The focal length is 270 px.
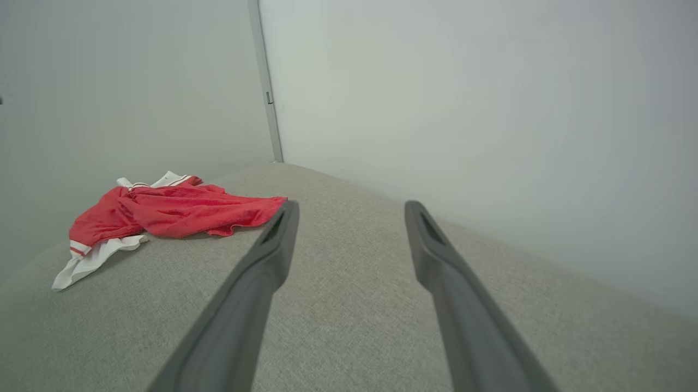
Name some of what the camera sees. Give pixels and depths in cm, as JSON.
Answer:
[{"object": "garment", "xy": [169, 209], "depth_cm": 37.2}]

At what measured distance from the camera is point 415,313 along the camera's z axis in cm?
25.8

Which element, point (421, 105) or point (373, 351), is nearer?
point (373, 351)

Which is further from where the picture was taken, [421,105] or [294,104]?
[294,104]

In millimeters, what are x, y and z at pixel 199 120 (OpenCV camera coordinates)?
(-392, -191, 694)

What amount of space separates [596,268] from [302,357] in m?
0.49

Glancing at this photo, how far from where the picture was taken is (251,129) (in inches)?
31.78

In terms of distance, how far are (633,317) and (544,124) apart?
0.913 feet

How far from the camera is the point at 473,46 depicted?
1.418 ft

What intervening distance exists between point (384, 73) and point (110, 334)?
0.58 metres

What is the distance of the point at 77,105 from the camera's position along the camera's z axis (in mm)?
512

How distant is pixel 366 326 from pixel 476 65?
1.432ft

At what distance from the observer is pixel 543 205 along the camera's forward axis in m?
0.44

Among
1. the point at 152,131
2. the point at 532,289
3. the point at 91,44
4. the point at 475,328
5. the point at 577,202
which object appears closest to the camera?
the point at 475,328

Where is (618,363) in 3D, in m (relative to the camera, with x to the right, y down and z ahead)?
(0.235, 0.149, 0.213)

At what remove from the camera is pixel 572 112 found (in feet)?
1.24

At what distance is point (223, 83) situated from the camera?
2.321 feet

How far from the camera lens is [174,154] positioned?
0.67 meters
